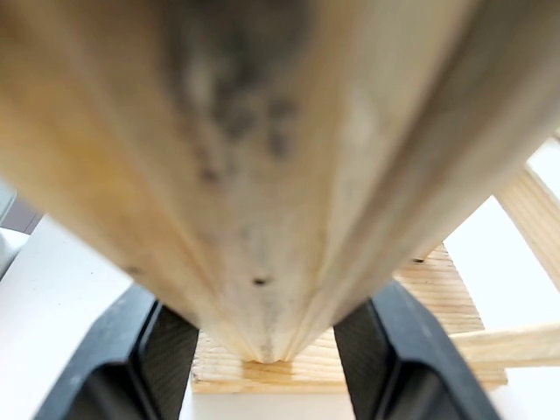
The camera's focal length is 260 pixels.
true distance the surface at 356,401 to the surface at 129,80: 8.3cm.
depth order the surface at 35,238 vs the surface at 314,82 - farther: The surface at 35,238.
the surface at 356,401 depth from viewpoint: 7.0cm.
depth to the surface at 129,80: 2.9cm.
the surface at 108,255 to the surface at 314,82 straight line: 4.6cm.
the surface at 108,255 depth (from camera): 5.0cm.
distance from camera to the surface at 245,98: 3.0cm.
